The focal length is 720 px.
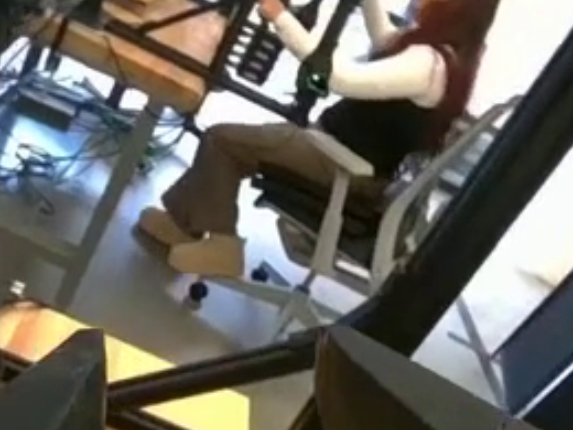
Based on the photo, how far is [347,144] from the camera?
2117 millimetres

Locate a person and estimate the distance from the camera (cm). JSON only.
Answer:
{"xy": [360, 111], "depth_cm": 210.6}

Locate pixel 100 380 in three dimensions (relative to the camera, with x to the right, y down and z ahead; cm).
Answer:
(-2.4, 2.1, 8.9)

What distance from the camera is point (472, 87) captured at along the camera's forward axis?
2.078m

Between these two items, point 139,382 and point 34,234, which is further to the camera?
point 34,234

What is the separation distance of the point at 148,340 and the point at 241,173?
60.1 cm

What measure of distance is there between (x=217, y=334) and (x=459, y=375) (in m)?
1.205

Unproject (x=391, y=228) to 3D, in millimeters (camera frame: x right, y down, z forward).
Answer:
(268, 37, 2005)

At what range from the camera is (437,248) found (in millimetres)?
545

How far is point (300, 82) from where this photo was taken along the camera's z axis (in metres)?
2.015

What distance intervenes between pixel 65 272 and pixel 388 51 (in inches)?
44.95

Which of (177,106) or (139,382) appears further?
(177,106)

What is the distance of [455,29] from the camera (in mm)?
2055

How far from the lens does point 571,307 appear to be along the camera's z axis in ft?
10.213

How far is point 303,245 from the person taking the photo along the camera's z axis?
2.204 meters

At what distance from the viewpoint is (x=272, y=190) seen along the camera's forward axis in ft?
7.199

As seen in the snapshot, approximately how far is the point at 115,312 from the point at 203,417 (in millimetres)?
1570
